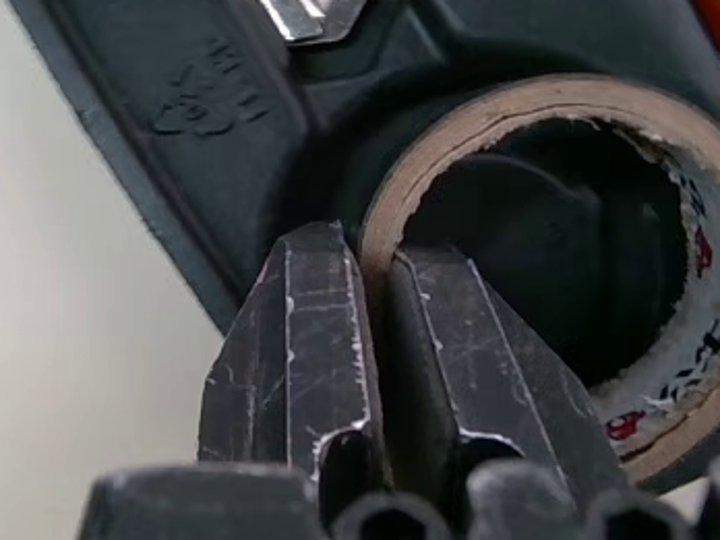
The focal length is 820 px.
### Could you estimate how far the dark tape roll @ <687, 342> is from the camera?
10.1 centimeters

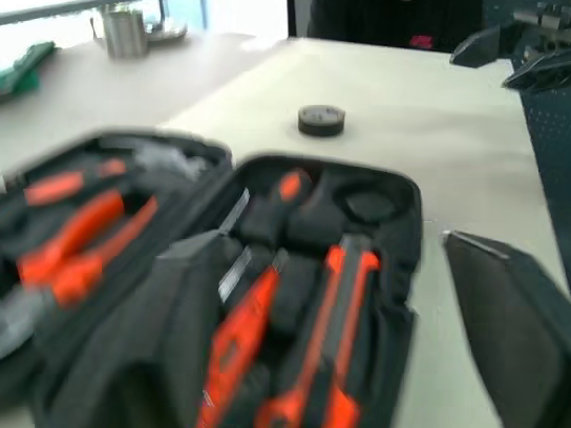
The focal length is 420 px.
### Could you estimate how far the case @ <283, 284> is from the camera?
22.0 centimeters

